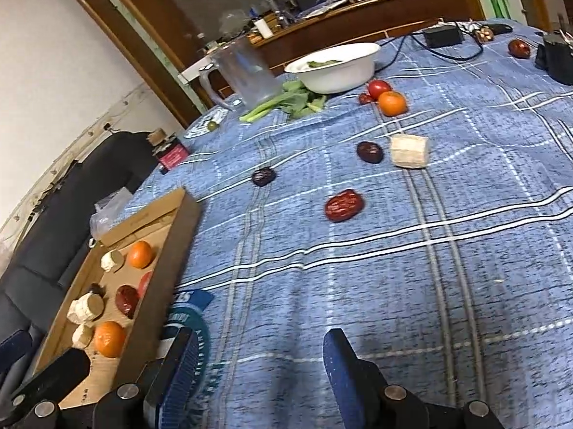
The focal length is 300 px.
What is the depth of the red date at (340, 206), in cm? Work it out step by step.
True size ≈ 3.2 cm
Endpoints: (325, 215), (362, 196)
Size in the image = √((362 - 325)² + (215 - 196)²) = 42 px
Depth = focal length · true size / size in the image = 300 · 3.2 / 42 = 22.9 cm
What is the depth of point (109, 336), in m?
0.244
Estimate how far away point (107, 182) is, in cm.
117.9
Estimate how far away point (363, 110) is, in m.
0.306
